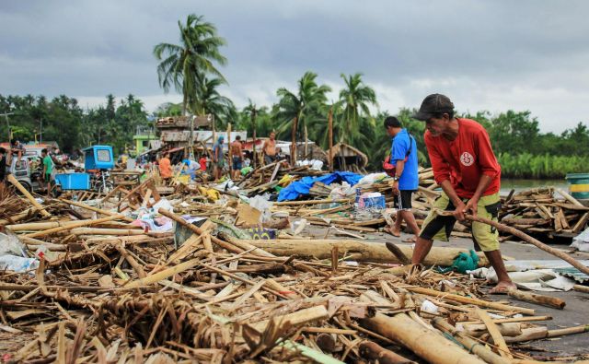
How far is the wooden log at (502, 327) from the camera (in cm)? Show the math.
Edge pixels: (461, 329), (521, 329)
True span ≈ 40.9 cm
Apparent span = 521 - 461 = 60 px
Focal length ≈ 500 px
Depth = focal length · true span / apparent span = 500 · 40.9 / 60 = 340.8 cm
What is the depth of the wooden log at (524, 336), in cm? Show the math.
Edge pixels: (504, 338), (548, 331)
True span ≈ 30.2 cm
Apparent span = √((548 - 504)² + (338 - 331)²) = 45 px
Depth = focal length · true span / apparent span = 500 · 30.2 / 45 = 335.6 cm
